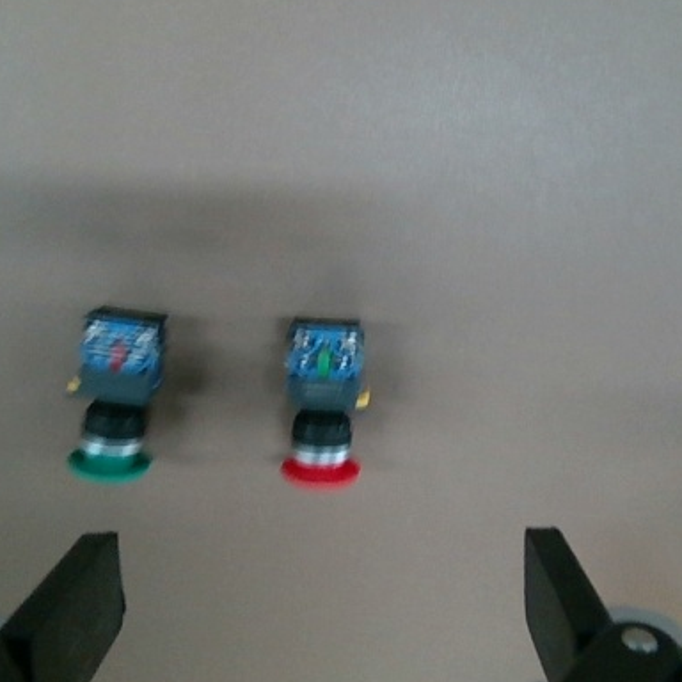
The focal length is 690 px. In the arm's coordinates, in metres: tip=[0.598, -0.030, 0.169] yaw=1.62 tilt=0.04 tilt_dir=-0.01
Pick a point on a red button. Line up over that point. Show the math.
Red button: pixel (322, 398)
Where the gripper would land: (342, 366)
Error right in the image ~ -0.010 m
Error up in the image ~ -0.016 m
Image right, in the arm's axes = (cos(yaw), sin(yaw)) = (cos(1.62), sin(1.62)) = (-0.049, 0.999)
Image up, in the arm's axes = (-sin(yaw), cos(yaw)) = (-0.999, -0.049)
Move = error right * image right + error up * image up = -0.010 * (-0.049, 0.999) + (-0.016) * (-0.999, -0.049) = (0.016, -0.009) m
New position = tip + move = (0.598, -0.030) + (0.016, -0.009) = (0.614, -0.039) m
Length of the move = sqrt(0.016**2 + (-0.009)**2) = 0.018 m
Lined up before moving (within 0.02 m)? 0.018 < 0.02, so yes
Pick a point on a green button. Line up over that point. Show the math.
Green button: pixel (116, 393)
Where the gripper would land: (342, 366)
Error right in the image ~ -0.107 m
Error up in the image ~ -0.012 m
Image right, in the arm's axes = (cos(yaw), sin(yaw)) = (cos(1.62), sin(1.62)) = (-0.049, 0.999)
Image up, in the arm's axes = (-sin(yaw), cos(yaw)) = (-0.999, -0.049)
Move = error right * image right + error up * image up = -0.107 * (-0.049, 0.999) + (-0.012) * (-0.999, -0.049) = (0.017, -0.106) m
New position = tip + move = (0.598, -0.030) + (0.017, -0.106) = (0.615, -0.136) m
Length of the move = sqrt(0.017**2 + (-0.106)**2) = 0.107 m
Lined up before moving (within 0.02 m)? 0.107 >= 0.02, so no
